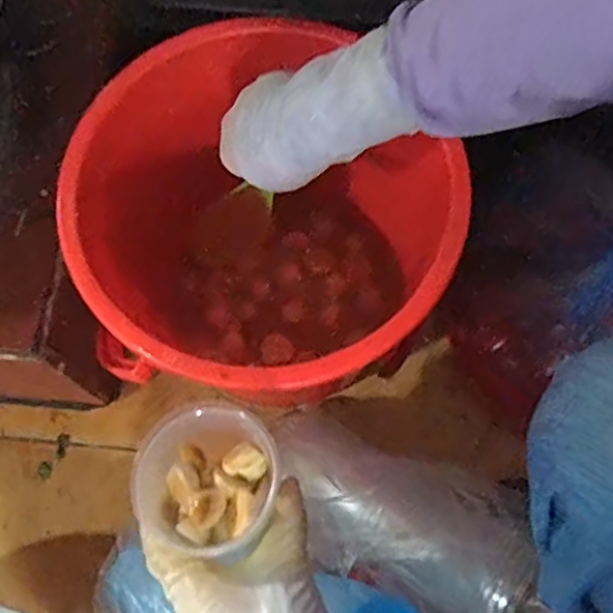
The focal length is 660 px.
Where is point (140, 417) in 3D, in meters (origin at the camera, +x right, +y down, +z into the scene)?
(-0.168, 0.113, 0.667)

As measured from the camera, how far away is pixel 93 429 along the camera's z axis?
2.173ft

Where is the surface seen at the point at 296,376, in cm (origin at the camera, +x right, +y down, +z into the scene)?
(-0.6, 4.4, 41.4)

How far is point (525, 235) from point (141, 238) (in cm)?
37.6

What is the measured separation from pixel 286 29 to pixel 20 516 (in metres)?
0.506

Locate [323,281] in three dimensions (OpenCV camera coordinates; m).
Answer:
(0.017, -0.026, 0.675)

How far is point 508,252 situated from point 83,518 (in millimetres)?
491

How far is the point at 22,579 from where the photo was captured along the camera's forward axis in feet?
2.026

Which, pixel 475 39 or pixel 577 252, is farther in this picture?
pixel 577 252

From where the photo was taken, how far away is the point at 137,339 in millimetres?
420

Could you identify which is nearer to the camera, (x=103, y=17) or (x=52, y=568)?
(x=103, y=17)

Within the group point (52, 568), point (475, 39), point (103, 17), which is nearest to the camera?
point (475, 39)

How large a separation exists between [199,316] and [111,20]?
0.274 meters

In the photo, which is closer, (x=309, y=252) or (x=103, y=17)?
(x=103, y=17)

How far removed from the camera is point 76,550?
62.8 centimetres

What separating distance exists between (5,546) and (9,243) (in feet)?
0.991

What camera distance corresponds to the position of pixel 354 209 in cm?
65.8

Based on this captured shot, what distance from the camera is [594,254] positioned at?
2.124 feet

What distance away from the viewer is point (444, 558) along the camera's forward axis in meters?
0.540

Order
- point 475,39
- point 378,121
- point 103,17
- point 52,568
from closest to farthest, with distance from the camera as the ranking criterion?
point 475,39, point 378,121, point 103,17, point 52,568

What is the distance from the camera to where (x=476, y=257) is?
26.15 inches

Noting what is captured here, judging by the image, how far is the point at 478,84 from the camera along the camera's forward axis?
341mm

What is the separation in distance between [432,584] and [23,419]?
422 mm
